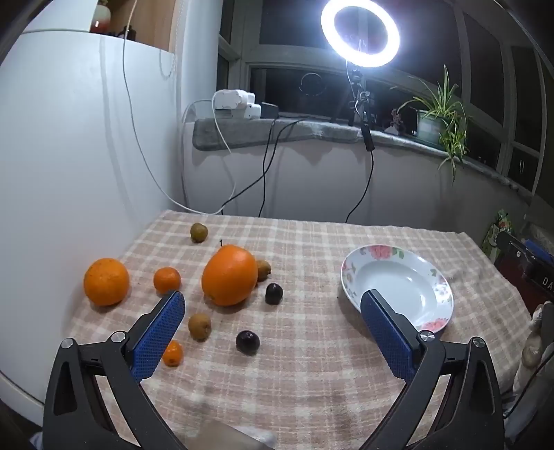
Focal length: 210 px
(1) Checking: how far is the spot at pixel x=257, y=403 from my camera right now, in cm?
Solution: Around 14.5 cm
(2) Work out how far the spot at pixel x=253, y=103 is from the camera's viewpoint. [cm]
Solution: Around 47.1 cm
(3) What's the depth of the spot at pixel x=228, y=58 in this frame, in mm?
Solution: Around 834 mm
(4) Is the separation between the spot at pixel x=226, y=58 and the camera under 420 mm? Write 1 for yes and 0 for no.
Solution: 0
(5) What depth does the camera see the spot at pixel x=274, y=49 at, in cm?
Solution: Around 88.7 cm
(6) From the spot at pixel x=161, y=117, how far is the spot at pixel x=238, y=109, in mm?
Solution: Around 195 mm
